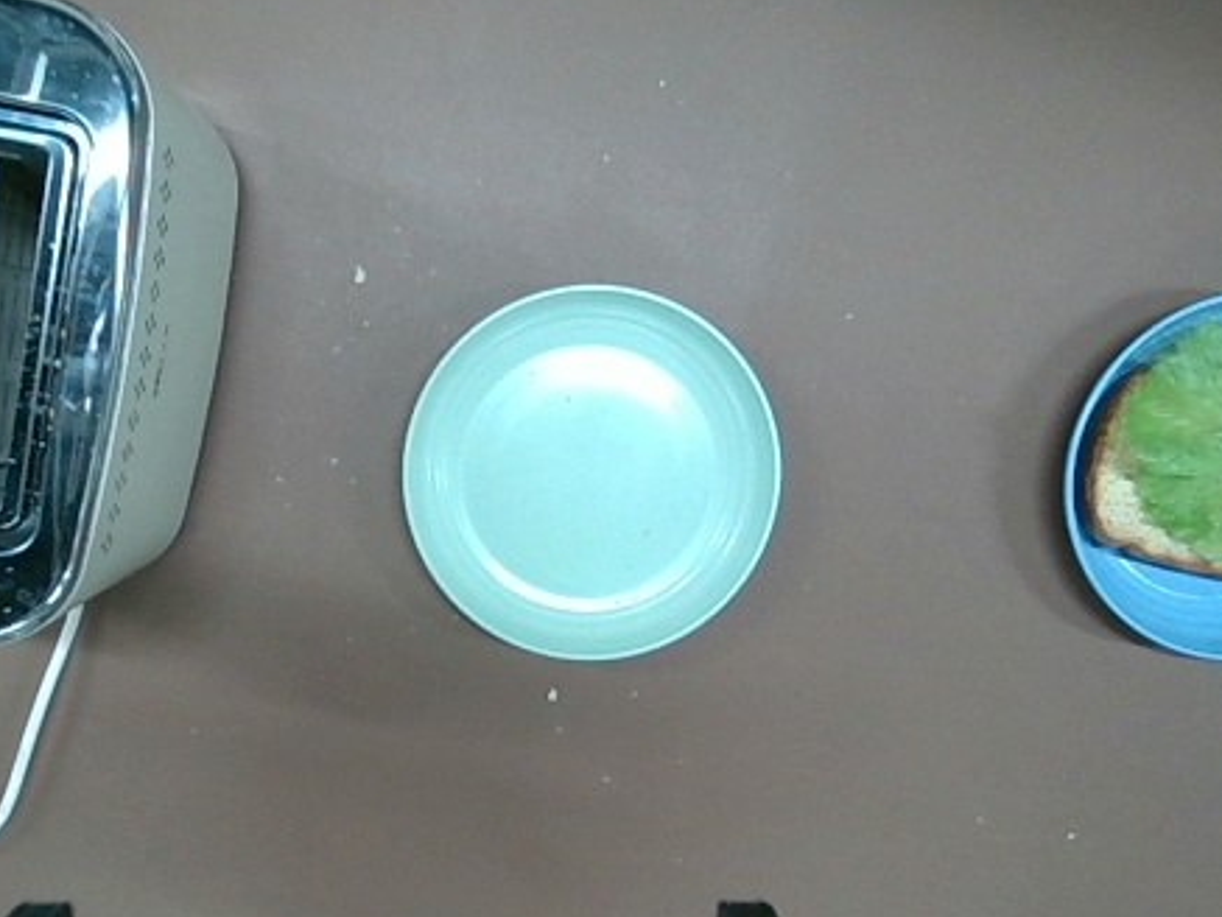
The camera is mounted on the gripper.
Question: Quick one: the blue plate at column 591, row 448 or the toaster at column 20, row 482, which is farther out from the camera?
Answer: The blue plate is the farther one.

